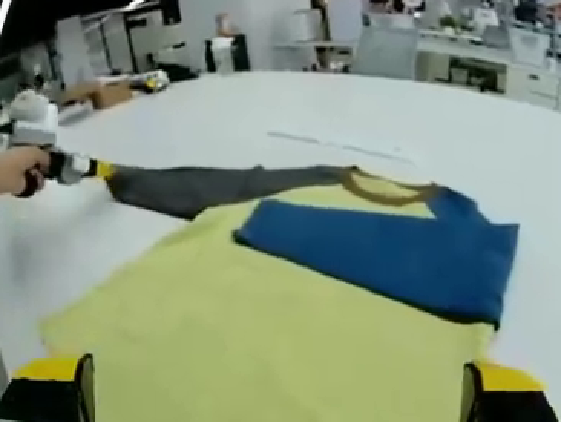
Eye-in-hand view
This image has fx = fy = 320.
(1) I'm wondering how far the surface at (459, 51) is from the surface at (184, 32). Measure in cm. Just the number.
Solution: 270.0
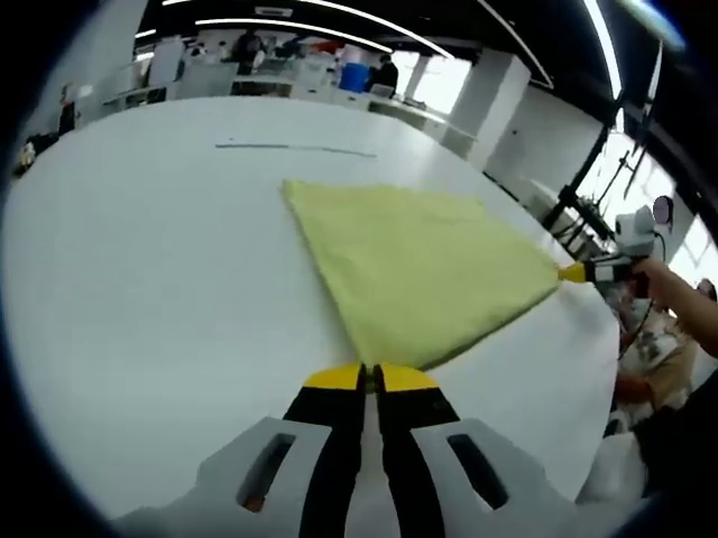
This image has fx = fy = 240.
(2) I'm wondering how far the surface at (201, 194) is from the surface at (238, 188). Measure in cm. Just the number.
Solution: 4.1
